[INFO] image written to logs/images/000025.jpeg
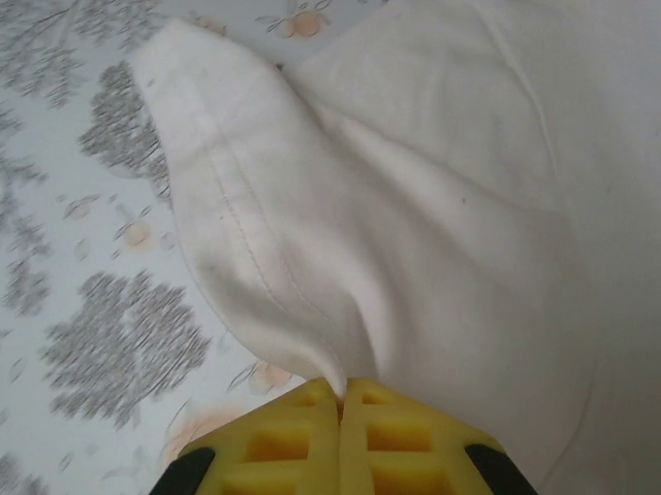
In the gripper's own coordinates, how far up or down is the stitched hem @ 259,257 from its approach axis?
Up by 1.0 cm.
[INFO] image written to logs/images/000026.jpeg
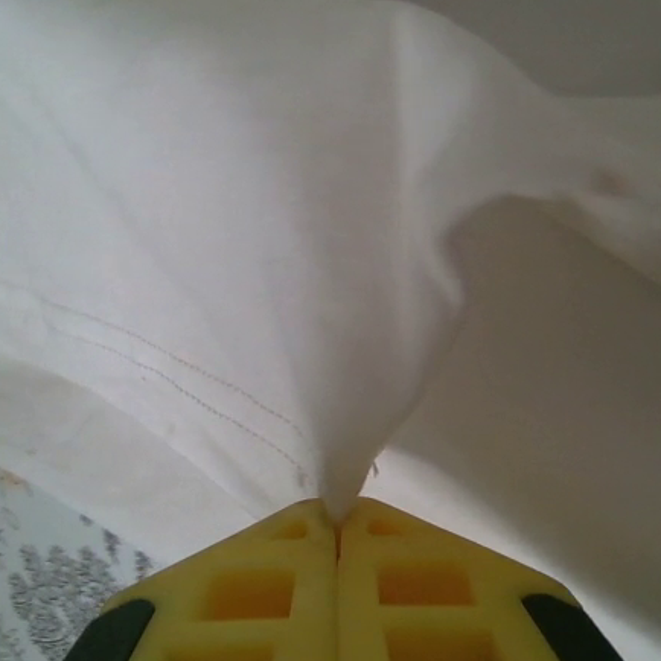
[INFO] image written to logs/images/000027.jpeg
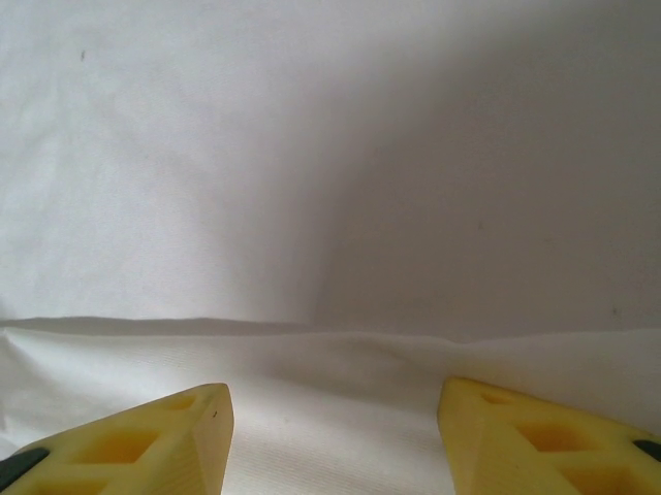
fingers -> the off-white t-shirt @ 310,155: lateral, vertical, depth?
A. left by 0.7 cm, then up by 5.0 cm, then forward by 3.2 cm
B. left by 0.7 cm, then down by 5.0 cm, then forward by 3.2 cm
A.
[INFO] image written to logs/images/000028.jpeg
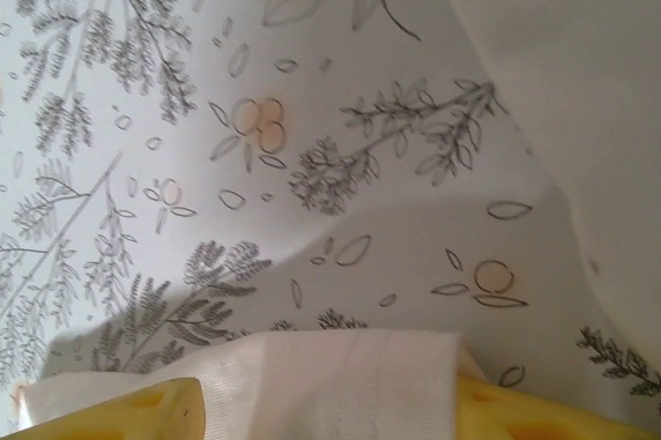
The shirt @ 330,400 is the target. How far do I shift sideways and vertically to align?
Right by 0.3 cm, then down by 0.3 cm.
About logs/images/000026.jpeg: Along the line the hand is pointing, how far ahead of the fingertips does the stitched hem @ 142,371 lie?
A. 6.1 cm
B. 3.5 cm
A.
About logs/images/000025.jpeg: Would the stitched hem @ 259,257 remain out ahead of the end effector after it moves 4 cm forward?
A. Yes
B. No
A.
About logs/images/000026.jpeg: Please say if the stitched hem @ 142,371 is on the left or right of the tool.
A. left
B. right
A.
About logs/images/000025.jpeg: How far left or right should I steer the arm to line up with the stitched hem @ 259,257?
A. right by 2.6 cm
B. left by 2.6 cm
B.
